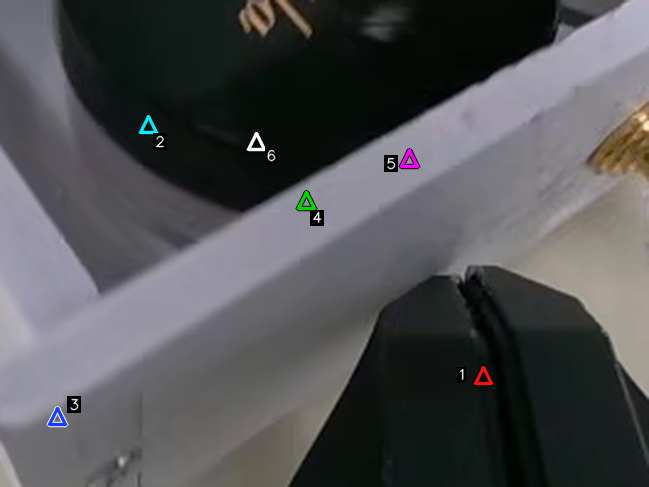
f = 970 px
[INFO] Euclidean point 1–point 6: 0.027 m
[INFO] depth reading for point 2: 0.085 m
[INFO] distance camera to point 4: 0.069 m
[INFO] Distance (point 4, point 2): 0.022 m
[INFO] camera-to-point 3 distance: 0.065 m
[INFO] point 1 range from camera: 0.074 m
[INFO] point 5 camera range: 0.072 m
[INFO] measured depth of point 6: 0.082 m
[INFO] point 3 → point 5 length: 0.030 m
